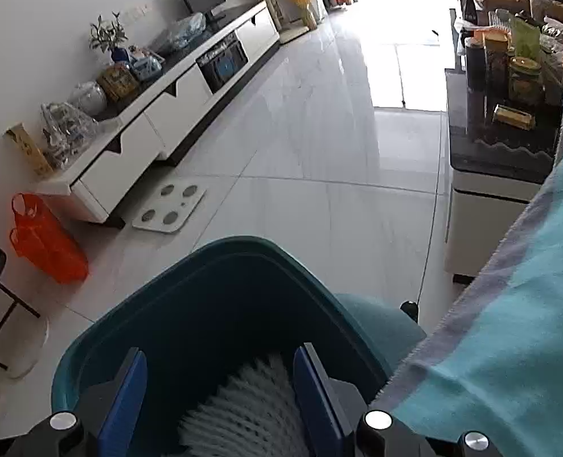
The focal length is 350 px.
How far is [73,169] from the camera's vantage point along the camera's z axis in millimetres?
1245

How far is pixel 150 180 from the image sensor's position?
5.499 ft

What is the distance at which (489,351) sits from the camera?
103mm

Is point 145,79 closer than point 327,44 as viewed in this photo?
Yes

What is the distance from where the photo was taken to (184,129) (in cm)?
170.9

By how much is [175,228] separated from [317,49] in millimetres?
1764

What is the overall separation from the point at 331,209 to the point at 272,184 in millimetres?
288

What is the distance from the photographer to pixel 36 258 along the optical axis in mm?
1181

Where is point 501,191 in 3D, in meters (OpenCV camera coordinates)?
(0.415, -0.080, 0.562)

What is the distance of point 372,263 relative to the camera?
3.263ft

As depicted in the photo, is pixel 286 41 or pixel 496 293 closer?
pixel 496 293

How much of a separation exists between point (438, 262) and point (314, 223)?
427mm

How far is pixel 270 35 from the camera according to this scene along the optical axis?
2377mm

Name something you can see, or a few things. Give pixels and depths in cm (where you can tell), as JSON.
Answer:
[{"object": "white TV cabinet", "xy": [159, 120], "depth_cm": 156.2}, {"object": "orange bag", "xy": [45, 239], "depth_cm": 119.6}, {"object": "ribbed white foam net", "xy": [250, 416]}, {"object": "bathroom scale", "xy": [168, 208], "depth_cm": 145.5}, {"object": "low table", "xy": [495, 160], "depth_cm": 58.4}, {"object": "blanket", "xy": [558, 330]}]

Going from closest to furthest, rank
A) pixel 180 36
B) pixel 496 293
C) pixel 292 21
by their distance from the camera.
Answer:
pixel 496 293 → pixel 180 36 → pixel 292 21

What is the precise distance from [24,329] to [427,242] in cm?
165.3

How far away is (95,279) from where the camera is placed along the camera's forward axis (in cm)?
128.7

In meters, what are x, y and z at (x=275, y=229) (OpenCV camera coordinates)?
(-0.021, 0.002, 1.196)
